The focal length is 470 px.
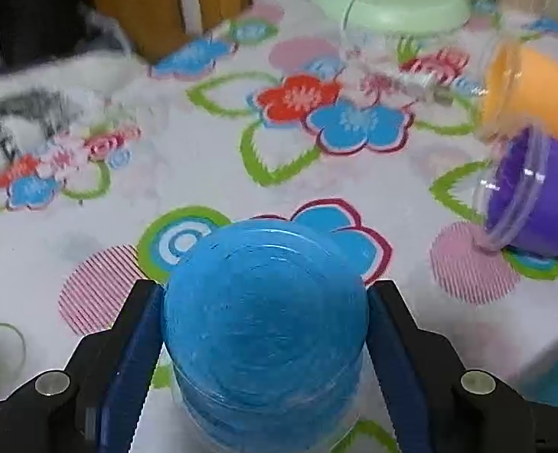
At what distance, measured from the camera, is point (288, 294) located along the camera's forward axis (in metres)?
0.119

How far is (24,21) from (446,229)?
0.807 meters

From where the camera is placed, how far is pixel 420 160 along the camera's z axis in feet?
0.978

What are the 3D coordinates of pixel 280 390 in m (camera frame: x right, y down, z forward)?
(0.001, 0.039, 0.108)

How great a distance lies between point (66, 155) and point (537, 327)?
322 mm

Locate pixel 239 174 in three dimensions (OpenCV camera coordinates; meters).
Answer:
(-0.025, -0.032, 0.295)

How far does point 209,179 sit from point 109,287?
0.094m

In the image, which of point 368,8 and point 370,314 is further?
point 368,8

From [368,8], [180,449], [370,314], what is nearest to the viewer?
[370,314]

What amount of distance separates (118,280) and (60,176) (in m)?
0.106

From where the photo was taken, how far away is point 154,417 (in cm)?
19.8

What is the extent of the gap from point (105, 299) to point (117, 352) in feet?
0.535

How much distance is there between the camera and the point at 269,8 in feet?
1.488

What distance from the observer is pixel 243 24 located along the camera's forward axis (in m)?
0.431

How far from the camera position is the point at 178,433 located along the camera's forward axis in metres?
0.193

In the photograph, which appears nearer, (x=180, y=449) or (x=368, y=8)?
(x=180, y=449)

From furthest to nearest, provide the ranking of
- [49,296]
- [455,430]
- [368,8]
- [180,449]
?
[368,8] → [49,296] → [180,449] → [455,430]

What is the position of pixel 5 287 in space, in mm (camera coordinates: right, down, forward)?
(-159, 40, 242)

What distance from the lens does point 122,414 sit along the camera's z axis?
7.9cm

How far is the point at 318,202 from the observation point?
0.915 ft

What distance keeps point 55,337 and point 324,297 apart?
0.169 m

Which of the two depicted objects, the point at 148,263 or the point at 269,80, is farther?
the point at 269,80

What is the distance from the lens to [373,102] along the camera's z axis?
34.1 centimetres
